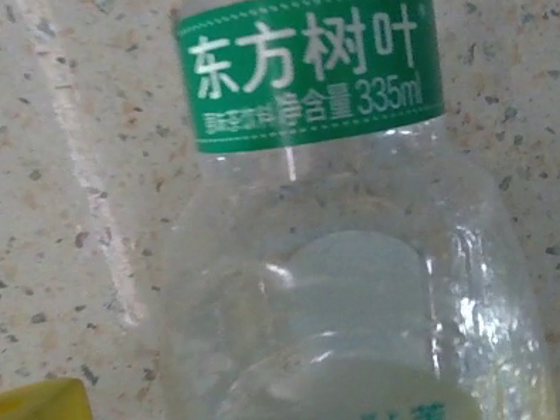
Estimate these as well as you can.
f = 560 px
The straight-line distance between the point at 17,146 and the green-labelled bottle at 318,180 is 8.0cm.
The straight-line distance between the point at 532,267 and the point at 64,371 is 11.2cm.
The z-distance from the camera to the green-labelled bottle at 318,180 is 7.1cm.
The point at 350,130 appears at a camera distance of 6.9cm.
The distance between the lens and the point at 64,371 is 13.5cm.
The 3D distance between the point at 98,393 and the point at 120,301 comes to 2.5cm.
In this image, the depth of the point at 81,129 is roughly 12.0cm.
